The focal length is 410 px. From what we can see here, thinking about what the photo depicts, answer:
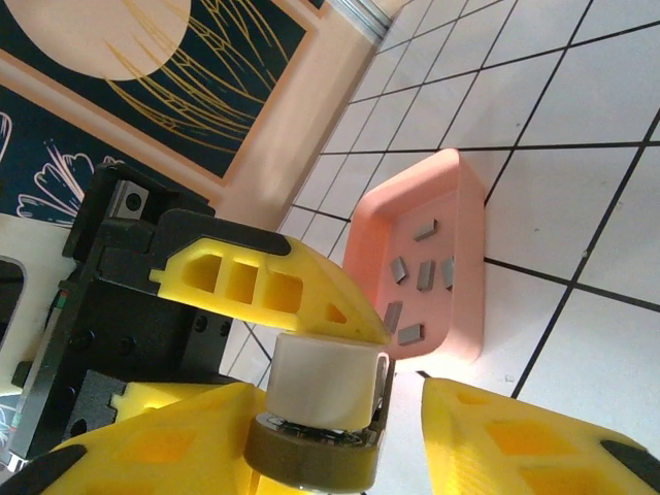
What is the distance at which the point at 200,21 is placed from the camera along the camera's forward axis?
25.83 inches

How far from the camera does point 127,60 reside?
2.052 ft

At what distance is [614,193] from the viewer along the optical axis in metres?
0.255

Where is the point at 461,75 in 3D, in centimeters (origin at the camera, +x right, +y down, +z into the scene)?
(14.9, -19.9, 45.8)

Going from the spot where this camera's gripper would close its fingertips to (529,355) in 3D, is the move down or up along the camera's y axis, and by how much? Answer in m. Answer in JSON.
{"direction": "down", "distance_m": 0.030}

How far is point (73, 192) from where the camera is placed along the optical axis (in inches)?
24.66

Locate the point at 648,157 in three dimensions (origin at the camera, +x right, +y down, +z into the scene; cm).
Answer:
(19.6, -5.8, 24.8)

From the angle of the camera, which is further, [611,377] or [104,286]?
[611,377]

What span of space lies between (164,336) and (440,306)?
0.764 feet

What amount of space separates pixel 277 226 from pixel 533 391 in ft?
1.744

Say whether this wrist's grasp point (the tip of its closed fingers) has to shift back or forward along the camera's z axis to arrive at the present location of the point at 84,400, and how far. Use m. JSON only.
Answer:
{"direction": "forward", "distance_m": 0.018}

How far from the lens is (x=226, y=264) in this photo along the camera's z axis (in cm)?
11.3

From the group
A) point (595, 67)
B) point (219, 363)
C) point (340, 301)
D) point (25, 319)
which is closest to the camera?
point (340, 301)

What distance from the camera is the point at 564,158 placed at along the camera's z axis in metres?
0.298

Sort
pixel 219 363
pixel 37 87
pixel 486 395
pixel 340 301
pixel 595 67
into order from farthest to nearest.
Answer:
pixel 37 87, pixel 595 67, pixel 219 363, pixel 340 301, pixel 486 395

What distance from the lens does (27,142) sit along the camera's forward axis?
592mm

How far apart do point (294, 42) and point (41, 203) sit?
0.492m

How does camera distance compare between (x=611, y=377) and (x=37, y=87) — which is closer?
(x=611, y=377)

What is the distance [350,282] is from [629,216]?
0.216m

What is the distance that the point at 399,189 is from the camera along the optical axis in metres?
0.392

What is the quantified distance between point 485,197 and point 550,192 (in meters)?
0.057

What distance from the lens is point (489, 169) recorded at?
35.5cm

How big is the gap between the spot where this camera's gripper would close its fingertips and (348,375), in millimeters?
17

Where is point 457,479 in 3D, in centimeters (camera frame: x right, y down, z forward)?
(2.2, 3.9, 6.9)

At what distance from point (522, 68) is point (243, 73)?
18.77 inches

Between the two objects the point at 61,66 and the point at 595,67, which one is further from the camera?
the point at 61,66

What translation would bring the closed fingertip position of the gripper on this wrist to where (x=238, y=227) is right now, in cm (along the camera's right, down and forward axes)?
(-2.7, -4.1, 2.0)
